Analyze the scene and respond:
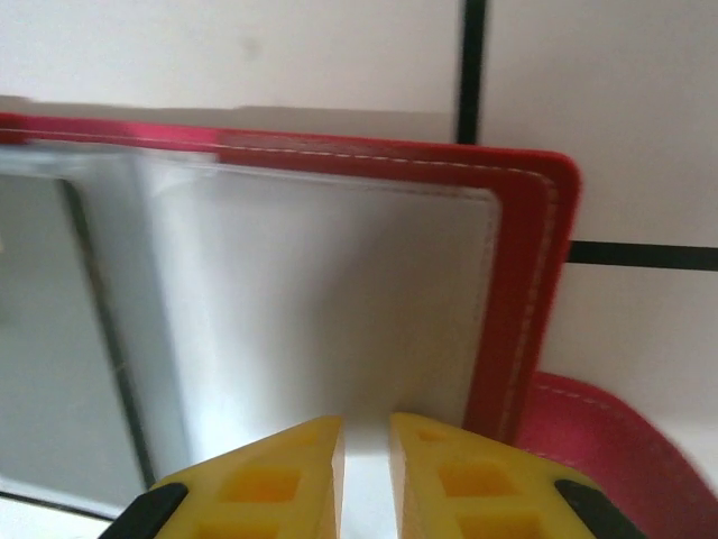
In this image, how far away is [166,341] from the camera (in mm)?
95

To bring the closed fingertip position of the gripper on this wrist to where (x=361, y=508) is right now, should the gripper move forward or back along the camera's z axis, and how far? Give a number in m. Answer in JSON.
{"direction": "forward", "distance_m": 0.018}

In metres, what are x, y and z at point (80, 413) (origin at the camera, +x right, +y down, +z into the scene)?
(-0.066, 0.033, 0.104)

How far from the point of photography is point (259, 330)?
3.56 inches

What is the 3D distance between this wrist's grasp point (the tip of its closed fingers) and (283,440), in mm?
23

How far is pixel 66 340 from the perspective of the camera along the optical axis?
0.311ft

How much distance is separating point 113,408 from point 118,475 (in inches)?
0.86

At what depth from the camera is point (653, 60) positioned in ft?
0.199

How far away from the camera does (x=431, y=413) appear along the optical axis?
91 mm

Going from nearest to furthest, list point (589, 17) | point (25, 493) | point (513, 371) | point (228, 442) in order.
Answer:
point (589, 17), point (513, 371), point (228, 442), point (25, 493)

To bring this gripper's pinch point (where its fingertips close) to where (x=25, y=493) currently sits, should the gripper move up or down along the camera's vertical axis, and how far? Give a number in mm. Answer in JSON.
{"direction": "down", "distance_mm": 39}

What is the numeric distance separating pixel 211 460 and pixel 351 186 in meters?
0.050

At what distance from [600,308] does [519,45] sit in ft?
0.149

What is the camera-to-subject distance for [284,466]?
0.229 ft

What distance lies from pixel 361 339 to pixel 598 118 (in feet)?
0.180

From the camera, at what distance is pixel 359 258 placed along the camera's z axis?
0.262 feet

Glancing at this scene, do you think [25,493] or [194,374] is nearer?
[194,374]

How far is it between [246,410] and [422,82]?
0.252 feet

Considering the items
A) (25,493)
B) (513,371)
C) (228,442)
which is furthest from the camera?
(25,493)

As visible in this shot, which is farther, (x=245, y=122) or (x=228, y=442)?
(x=228, y=442)

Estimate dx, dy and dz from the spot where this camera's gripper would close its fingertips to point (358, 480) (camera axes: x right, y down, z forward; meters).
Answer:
(-0.002, 0.015, 0.012)

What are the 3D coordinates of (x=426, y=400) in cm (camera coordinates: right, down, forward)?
(1.4, 2.6, 9.0)

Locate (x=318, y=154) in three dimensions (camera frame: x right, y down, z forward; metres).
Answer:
(-0.007, -0.020, 0.074)

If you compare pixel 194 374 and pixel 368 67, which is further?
pixel 194 374

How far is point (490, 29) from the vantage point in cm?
6.4

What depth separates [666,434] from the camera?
0.276ft

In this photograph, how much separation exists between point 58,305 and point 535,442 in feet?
0.334
